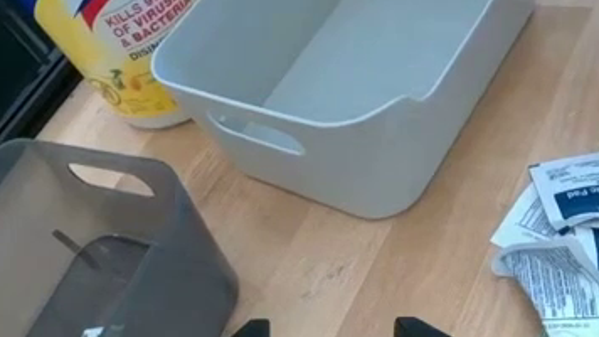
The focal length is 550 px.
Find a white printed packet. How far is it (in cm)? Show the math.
Location: (572, 297)
Edge pixels: (541, 317), (596, 273)
Apparent size = sqrt((596 - 541)^2 + (317 - 273)^2) = 70 px
Physical size: about 2.7 cm
Depth = focal length * physical size / apparent size = 550 * 2.7 / 70 = 21.2 cm
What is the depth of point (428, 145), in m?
0.247
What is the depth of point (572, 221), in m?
0.227
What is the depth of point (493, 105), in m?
0.285
